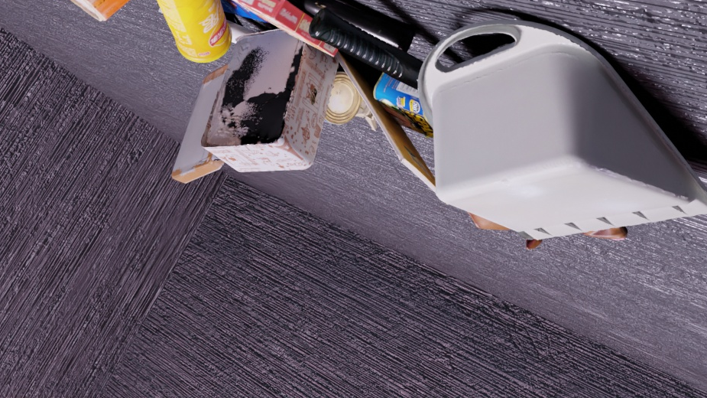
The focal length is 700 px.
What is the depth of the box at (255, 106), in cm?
95.1
